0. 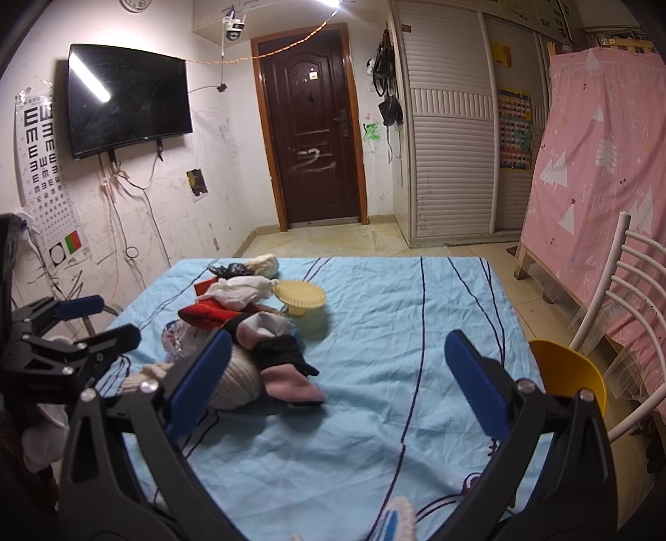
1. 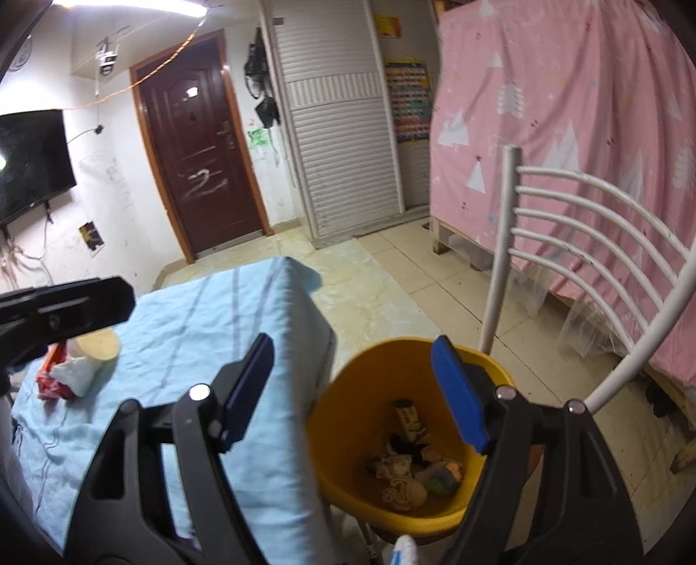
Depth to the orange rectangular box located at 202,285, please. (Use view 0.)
approximately 0.28 meters

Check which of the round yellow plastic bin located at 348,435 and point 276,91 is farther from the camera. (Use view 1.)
point 276,91

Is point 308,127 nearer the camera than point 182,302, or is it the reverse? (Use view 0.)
point 182,302

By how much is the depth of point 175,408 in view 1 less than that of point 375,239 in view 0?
2.16 meters

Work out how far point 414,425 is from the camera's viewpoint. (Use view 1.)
approximately 0.39 meters

